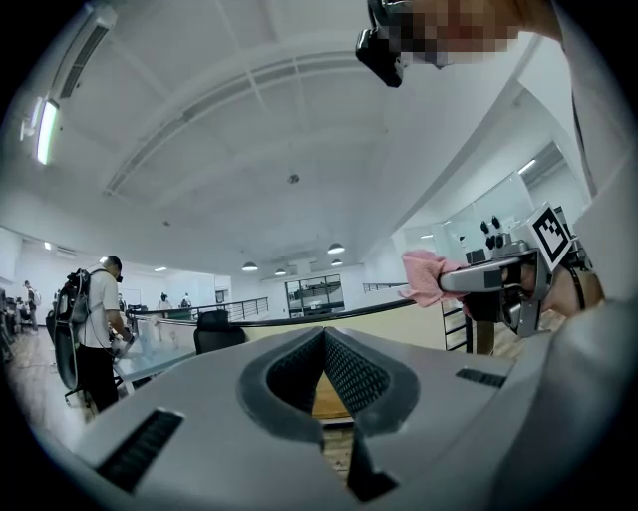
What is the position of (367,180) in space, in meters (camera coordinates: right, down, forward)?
(1.094, -1.795, 3.349)

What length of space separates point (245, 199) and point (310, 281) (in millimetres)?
3969

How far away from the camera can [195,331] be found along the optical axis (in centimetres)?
101.5

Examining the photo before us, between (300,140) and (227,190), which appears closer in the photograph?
(300,140)

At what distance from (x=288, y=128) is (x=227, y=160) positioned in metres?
1.255

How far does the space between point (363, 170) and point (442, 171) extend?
198.0cm

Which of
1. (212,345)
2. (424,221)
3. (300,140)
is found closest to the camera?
(212,345)

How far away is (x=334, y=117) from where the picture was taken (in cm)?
188.9

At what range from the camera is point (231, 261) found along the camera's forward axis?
521.4cm

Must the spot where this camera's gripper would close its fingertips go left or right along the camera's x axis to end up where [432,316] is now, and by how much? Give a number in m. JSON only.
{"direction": "right", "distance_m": 0.863}

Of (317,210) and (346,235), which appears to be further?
(346,235)

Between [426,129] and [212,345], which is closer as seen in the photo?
[212,345]

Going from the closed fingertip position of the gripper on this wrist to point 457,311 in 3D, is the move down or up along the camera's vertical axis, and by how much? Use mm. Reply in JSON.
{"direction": "down", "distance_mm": 450}

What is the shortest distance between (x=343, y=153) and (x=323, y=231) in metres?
2.983

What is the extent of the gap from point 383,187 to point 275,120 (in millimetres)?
2443

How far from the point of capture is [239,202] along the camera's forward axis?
3346mm

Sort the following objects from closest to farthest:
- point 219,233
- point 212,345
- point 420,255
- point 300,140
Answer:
point 420,255
point 212,345
point 300,140
point 219,233

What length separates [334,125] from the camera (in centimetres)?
202.4

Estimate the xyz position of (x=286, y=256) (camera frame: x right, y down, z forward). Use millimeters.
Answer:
(-1496, 120, 6214)

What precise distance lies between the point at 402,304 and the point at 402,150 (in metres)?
2.318

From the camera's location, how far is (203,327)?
1.006 metres

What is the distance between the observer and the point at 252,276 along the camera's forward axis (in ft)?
20.495

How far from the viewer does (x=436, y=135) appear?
1197 millimetres

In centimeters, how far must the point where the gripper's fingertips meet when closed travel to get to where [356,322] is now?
108.4

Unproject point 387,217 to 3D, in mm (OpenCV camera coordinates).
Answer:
(1538, -877, 3337)

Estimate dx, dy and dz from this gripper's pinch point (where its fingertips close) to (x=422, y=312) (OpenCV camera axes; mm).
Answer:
(769, 404, 891)

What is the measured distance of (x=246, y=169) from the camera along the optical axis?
2.541 metres
